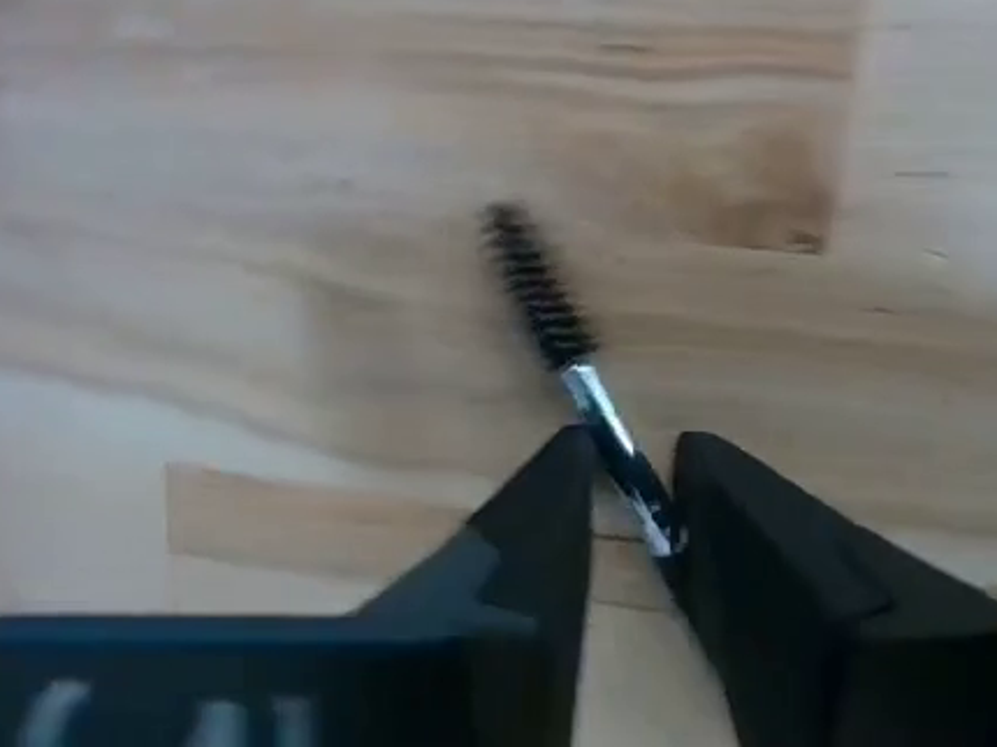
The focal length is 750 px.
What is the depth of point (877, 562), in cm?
6.7
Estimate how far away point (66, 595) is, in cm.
12.3
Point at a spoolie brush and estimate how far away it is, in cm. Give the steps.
Location: (559, 330)
Endpoints: (493, 205), (676, 554)
Size in the image = sqrt((676 - 493)**2 + (554 - 205)**2) = 394 px
Actual size ~ 5.2 cm
Depth = focal length * actual size / size in the image = 750 * 5.2 / 394 = 9.9 cm
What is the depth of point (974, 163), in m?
0.09
